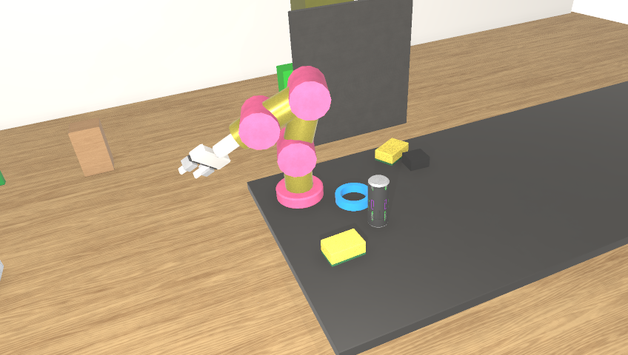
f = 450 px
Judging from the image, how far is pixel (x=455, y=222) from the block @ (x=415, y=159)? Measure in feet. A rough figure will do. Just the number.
1
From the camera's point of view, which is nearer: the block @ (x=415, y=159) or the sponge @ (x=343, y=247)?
sponge
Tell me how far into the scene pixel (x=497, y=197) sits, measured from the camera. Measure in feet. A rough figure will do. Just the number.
4
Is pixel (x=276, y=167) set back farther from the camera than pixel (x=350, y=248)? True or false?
True
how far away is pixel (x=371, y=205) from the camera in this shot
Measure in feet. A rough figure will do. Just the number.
4
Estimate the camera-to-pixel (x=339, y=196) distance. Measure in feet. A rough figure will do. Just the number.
4
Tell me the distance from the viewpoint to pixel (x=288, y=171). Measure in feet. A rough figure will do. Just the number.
4
